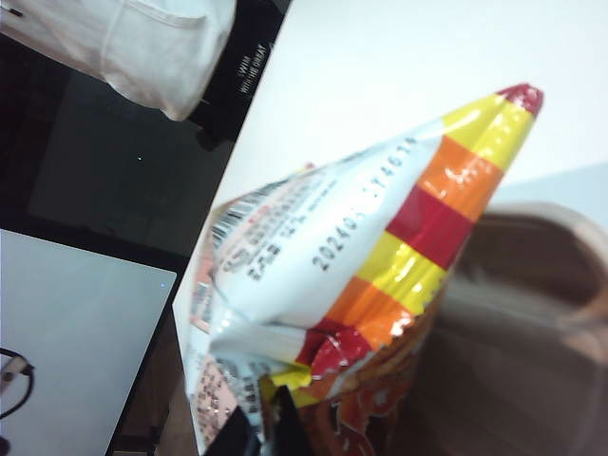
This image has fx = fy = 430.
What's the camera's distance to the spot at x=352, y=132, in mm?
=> 340 mm
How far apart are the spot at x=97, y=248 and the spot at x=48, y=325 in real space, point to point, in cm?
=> 22.0 cm
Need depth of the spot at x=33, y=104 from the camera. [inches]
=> 96.3 in
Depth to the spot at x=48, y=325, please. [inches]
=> 40.1 in
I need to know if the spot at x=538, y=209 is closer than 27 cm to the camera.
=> yes
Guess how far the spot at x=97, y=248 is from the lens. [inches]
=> 39.4 in
